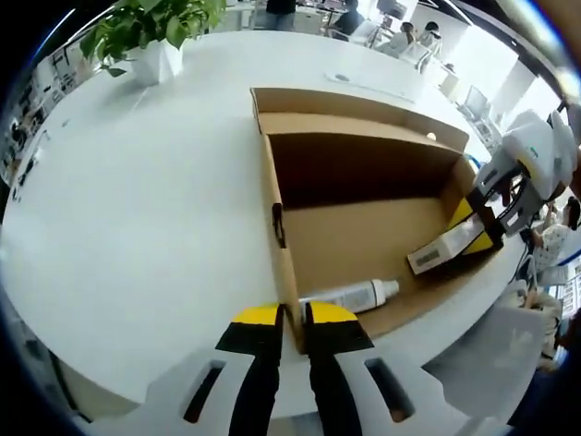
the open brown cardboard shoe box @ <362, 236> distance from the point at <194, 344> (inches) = 8
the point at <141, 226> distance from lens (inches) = 7
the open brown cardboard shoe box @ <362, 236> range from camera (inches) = 8
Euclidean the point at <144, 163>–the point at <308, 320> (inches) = 11
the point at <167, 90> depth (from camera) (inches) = 12
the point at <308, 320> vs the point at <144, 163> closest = point at <308, 320>
